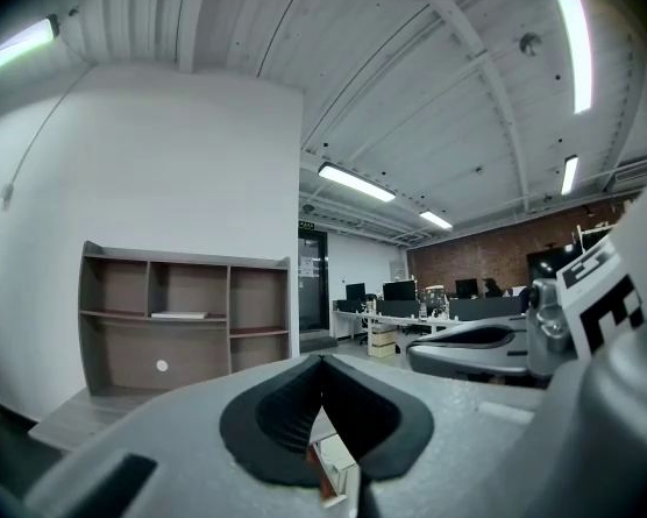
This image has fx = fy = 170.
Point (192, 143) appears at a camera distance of 28.7 in.
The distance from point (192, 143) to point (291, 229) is 29.3 in.
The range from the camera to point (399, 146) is 78.0 in.
